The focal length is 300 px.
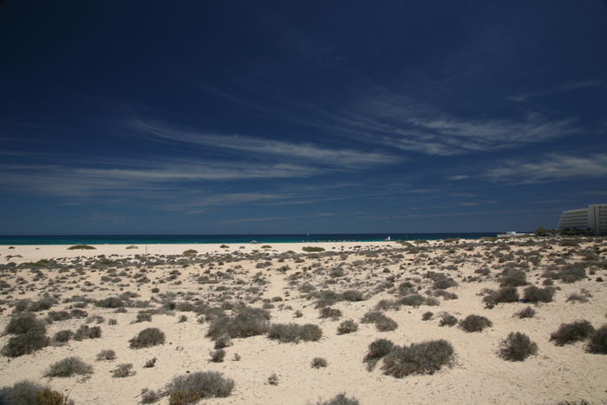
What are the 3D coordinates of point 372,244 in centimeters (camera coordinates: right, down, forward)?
(1407, 867, 6091)

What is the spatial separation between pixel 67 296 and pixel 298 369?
16.6m

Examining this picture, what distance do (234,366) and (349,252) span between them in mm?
31142

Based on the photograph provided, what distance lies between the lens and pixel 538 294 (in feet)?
36.1

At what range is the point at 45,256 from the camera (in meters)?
41.7

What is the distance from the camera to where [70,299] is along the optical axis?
628 inches

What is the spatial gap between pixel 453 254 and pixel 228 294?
2109 cm

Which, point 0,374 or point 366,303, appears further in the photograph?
point 366,303

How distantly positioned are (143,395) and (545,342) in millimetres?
9982

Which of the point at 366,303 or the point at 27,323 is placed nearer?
the point at 27,323

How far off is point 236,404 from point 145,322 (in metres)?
7.79

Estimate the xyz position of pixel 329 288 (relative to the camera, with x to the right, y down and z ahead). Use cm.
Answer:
(156, 524, 1820)

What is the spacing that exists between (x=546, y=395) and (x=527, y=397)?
14.8 inches

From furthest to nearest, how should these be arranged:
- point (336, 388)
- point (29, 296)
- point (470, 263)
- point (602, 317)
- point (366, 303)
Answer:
point (470, 263) > point (29, 296) > point (366, 303) > point (602, 317) > point (336, 388)

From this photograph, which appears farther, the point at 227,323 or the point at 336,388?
the point at 227,323

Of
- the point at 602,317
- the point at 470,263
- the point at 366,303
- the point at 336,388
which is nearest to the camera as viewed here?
the point at 336,388

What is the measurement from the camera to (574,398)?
219 inches

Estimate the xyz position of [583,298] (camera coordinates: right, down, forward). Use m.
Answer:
(9.62, 3.31, 10.27)

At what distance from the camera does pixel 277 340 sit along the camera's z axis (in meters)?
9.86

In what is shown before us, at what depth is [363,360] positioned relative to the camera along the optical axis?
8031 mm

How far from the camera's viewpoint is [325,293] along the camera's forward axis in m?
15.6

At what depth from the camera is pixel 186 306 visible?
14203mm

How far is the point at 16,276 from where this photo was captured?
23672 millimetres
